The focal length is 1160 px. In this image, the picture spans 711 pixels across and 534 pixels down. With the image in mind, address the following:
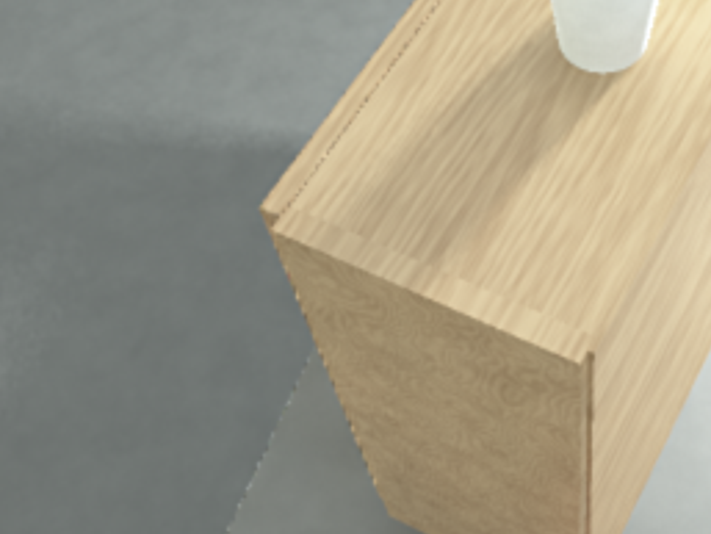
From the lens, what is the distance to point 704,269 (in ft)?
2.601

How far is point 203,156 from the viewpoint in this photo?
2.188 metres

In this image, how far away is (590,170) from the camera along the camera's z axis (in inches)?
24.38

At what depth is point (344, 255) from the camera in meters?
0.615

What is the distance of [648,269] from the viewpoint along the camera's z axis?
1.986 feet

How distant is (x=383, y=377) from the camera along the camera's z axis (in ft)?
2.385
